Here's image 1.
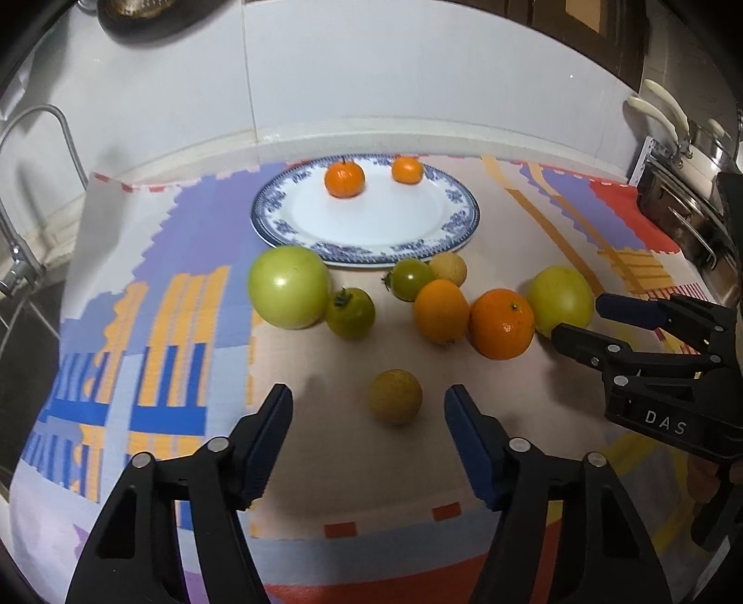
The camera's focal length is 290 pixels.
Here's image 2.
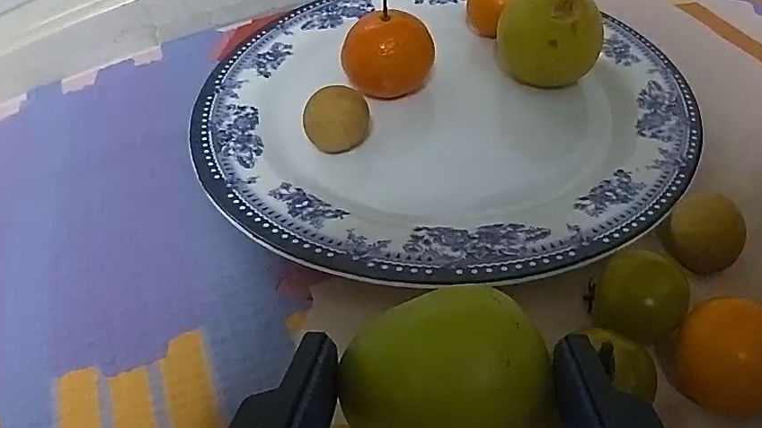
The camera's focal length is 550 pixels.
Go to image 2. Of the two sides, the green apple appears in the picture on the right.
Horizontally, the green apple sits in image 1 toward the right.
